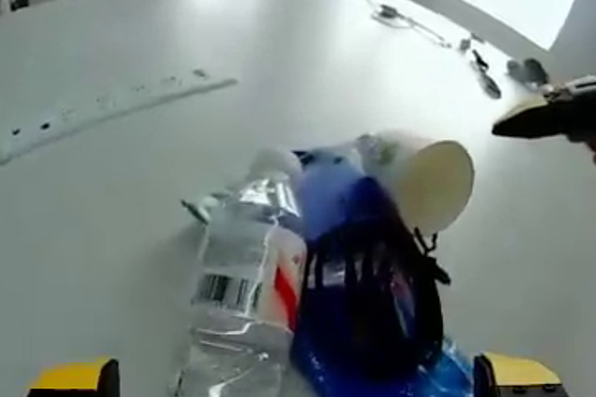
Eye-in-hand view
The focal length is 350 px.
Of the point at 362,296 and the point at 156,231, the point at 156,231 is lower.
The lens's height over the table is 0.194 metres.
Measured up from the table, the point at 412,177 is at 0.071 metres.
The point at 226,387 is 0.050 metres above the table.
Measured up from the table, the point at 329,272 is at 0.029 metres.
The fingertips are 0.071 metres off the table.
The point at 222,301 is 0.061 metres above the table.
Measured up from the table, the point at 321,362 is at 0.015 metres.
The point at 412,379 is 0.015 metres above the table.
